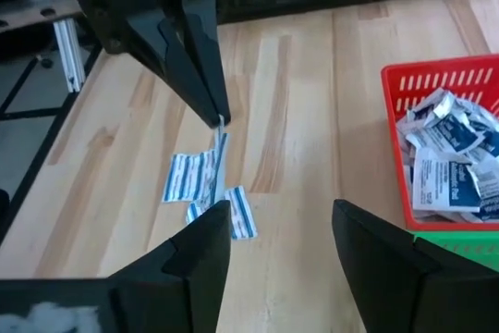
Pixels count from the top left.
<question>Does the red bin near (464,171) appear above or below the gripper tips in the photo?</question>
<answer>above</answer>
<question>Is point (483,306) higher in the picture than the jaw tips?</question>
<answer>no</answer>
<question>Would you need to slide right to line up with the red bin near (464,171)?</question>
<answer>yes</answer>
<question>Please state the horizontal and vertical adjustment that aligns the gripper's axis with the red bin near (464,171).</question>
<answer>right: 5.3 inches, down: 0.9 inches</answer>
